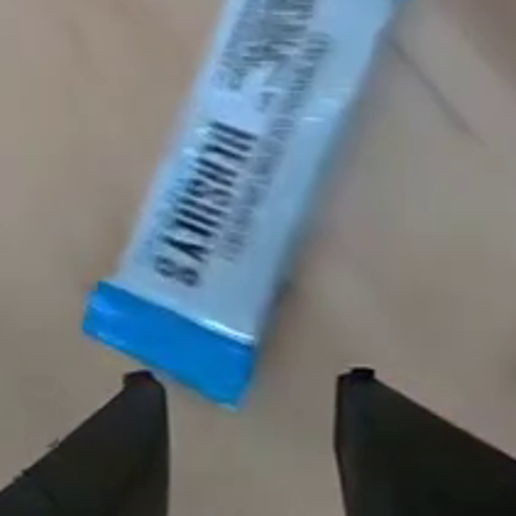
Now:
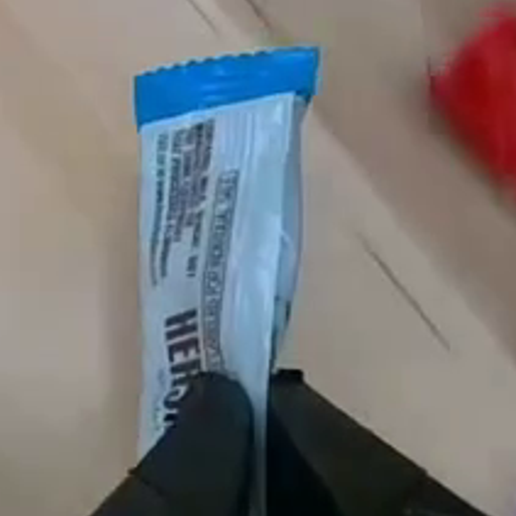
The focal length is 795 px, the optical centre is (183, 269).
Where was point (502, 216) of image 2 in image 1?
out of view
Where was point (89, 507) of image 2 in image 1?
[52, 325]
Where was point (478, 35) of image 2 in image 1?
out of view
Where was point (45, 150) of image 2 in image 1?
out of view
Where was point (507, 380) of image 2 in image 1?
out of view
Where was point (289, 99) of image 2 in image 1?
moved
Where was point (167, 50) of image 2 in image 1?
out of view
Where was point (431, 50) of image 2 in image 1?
out of view
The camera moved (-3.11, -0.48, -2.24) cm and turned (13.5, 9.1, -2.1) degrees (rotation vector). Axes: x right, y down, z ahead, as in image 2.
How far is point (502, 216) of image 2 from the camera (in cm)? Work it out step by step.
In image 1: out of view, so can't triangulate
Depth by eye: about 19.2 cm
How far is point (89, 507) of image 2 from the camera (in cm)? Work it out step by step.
In image 1: (52, 325)
Lens distortion: small
Corrected for the turn = (52, 325) rotated by (-13.5, -9.1, 2.1) degrees = (-98, 519)
Shift in x = -98 - 89 = -187 px
Pixels from centre = -98 - 183 = -281 px
Depth = (focal length * move right - pixels from centre * move ahead) / shift = (795 * (-3.11) - (-281) * (-2.24)) / (-187) = (-2472.45 - 629.44) / (-187) = -3101.89 / (-187) = 16.6 cm
